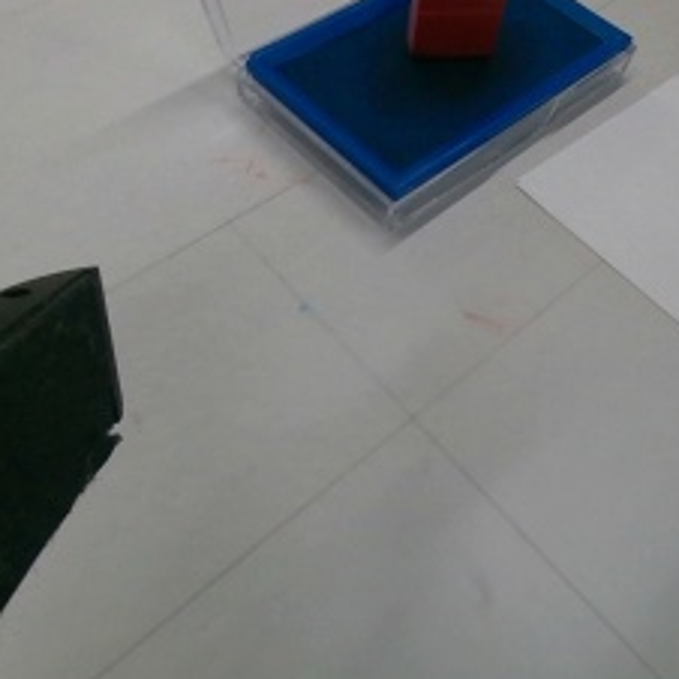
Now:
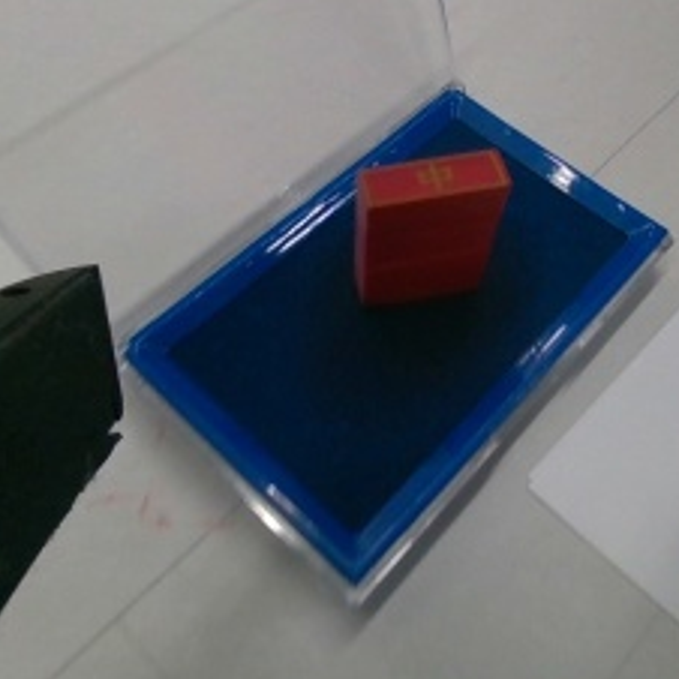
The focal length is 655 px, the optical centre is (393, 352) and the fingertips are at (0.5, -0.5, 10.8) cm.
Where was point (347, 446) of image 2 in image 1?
[394, 127]
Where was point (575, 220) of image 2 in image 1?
[566, 28]
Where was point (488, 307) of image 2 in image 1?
[498, 68]
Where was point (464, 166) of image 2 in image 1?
out of view
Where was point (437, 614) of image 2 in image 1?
[448, 243]
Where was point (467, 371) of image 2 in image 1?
[480, 99]
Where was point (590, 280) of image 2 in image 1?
[572, 62]
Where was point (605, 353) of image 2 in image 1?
[578, 120]
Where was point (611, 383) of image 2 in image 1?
[582, 137]
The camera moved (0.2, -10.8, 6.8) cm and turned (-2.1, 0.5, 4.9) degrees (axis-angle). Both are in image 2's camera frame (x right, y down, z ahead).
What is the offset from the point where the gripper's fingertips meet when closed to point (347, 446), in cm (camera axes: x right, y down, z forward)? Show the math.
Match in image 1: (394, 127)
Lens distortion: small
Without the rotation = (394, 127) rotated by (2.1, -0.5, -4.9) degrees = (368, 101)
Disparity in y = 101 - 446 = -345 px
Pixels from centre = 101 - 352 = -251 px
Depth = (focal length * move down - pixels from centre * move ahead) / disparity = (655 * (-10.8) - (-251) * 6.8) / (-345) = (-7074 - (-1706.8)) / (-345) = -5367.2 / (-345) = 15.6 cm
Right of the camera = (x - centre x) * depth / focal length = (347 - 393) * 15.6 / 655 = -1.1 cm
Down from the camera = (y - centre y) * depth / focal length = (446 - 352) * 15.6 / 655 = 2.2 cm
Offset = (right, down, depth) - fingertips = (-1.1, 2.2, 15.6) - (0.5, -0.5, 10.8) = (-1.6, 2.7, 4.8) cm
Between the fingers? no
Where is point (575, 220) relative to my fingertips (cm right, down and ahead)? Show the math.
Match in image 1: (566, 28)
Lens distortion: small
Without the rotation = (566, 28) rotated by (2.1, -0.5, -4.9) degrees = (533, -15)
Disparity in y = -15 - 220 = -235 px
Pixels from centre = -15 - 352 = -367 px
Depth = (focal length * move down - pixels from centre * move ahead) / disparity = (655 * (-10.8) - (-367) * 6.8) / (-235) = (-7074 - (-2495.6)) / (-235) = -4578.4 / (-235) = 19.5 cm
Right of the camera = (x - centre x) * depth / focal length = (575 - 393) * 19.5 / 655 = 5.4 cm
Down from the camera = (y - centre y) * depth / focal length = (220 - 352) * 19.5 / 655 = -3.9 cm
Offset = (right, down, depth) - fingertips = (5.4, -3.9, 19.5) - (0.5, -0.5, 10.8) = (4.9, -3.4, 8.7) cm
Between the fingers? no
